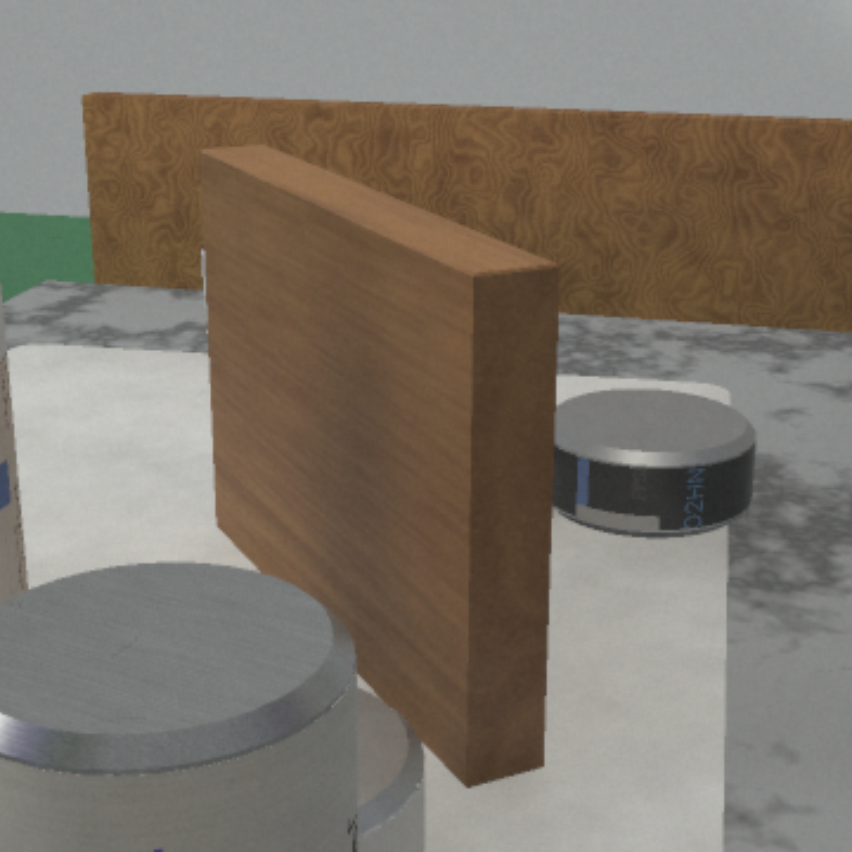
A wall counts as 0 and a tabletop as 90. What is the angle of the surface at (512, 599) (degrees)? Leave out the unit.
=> 0
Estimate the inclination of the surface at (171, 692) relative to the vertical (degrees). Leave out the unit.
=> 90
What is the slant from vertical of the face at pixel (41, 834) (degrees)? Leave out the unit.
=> 0
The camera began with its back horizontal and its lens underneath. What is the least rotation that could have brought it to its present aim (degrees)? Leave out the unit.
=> 71
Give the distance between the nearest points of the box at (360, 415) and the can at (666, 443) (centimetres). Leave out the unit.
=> 9.8
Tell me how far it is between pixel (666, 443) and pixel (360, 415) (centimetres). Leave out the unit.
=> 17.4
